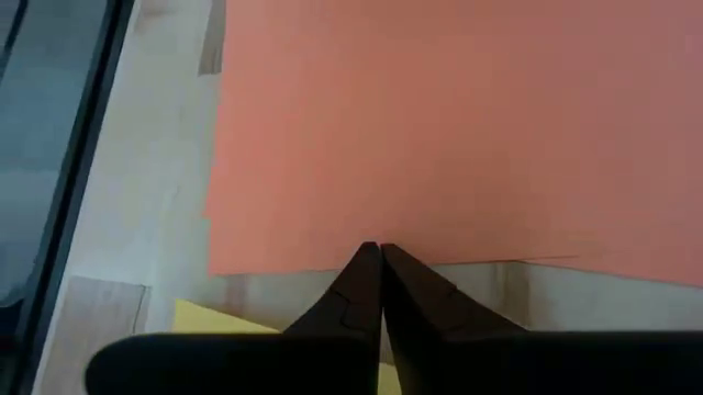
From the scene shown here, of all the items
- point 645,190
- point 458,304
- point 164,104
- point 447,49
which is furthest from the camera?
point 164,104

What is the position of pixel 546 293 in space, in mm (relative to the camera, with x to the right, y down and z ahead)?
(53, 26, 95)

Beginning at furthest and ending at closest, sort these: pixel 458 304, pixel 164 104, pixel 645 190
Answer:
1. pixel 164 104
2. pixel 645 190
3. pixel 458 304

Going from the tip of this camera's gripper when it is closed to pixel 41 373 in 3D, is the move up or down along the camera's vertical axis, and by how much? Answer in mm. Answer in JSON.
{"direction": "down", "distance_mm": 51}

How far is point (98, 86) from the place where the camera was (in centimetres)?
17.2

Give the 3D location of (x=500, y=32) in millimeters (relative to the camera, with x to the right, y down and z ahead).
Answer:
(49, -55, 117)

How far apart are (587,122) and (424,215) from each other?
0.054 meters

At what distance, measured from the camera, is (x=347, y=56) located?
5.21 inches

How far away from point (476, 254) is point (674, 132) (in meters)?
0.061

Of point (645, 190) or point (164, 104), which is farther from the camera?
point (164, 104)

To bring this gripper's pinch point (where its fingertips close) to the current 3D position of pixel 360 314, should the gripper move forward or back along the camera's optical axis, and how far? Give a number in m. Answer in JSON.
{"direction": "back", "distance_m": 0.047}

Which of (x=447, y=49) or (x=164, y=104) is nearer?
(x=447, y=49)

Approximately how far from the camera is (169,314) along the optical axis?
5.06 inches

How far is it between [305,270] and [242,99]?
0.074 metres

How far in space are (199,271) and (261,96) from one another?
0.232ft

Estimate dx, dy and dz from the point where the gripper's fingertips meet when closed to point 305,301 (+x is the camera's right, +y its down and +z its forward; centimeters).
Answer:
(-2.5, 1.5, 0.6)

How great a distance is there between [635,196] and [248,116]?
0.420ft

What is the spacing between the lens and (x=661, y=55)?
0.327ft

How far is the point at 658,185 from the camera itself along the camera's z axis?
0.093 m

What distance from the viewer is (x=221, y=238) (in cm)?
13.0

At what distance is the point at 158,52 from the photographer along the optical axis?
0.543ft

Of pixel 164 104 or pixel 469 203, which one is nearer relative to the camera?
pixel 469 203

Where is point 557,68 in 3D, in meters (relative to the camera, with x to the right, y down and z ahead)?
(0.063, -0.040, 0.108)

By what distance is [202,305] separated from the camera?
4.95 inches

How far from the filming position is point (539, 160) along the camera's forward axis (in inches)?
4.07

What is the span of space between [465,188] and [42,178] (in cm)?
19.2

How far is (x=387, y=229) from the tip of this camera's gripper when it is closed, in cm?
0.9
